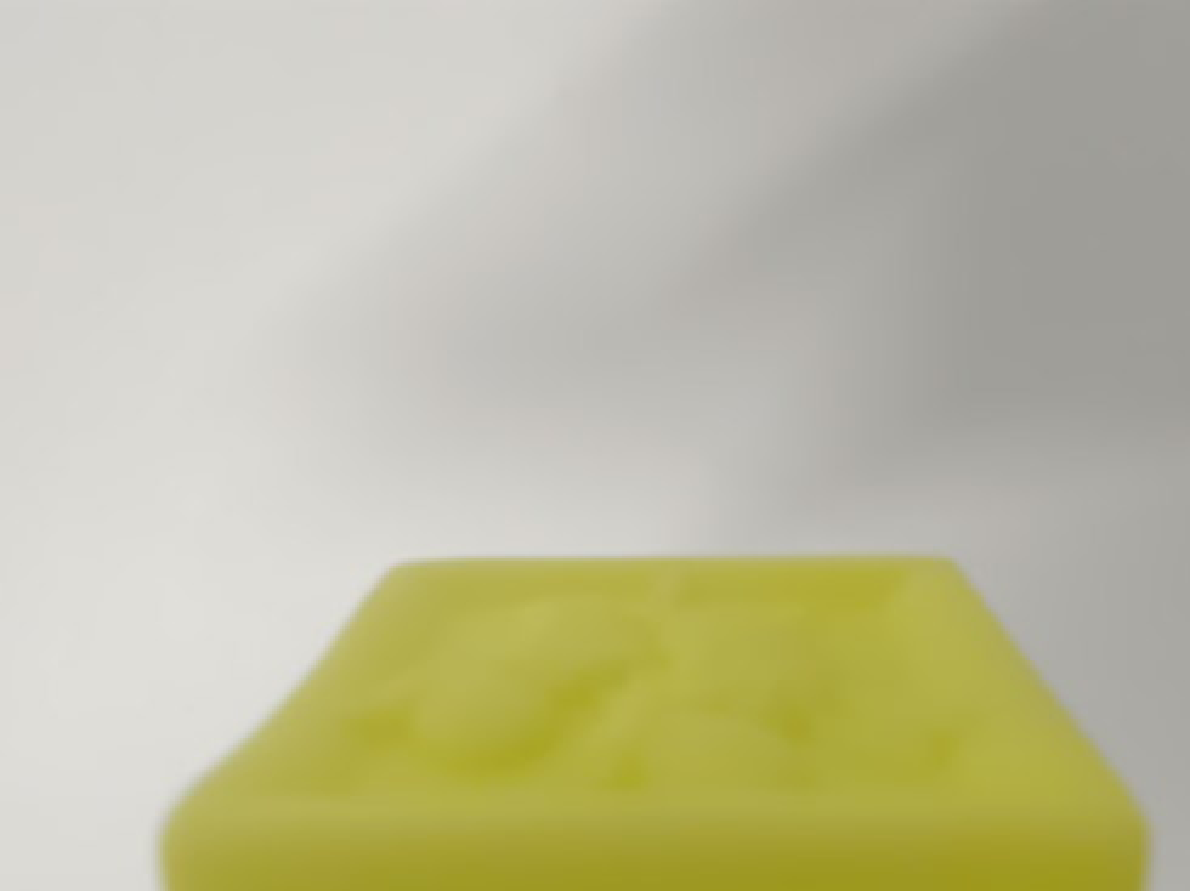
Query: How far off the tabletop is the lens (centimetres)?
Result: 22cm.
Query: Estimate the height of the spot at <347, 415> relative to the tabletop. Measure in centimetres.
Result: 0cm.
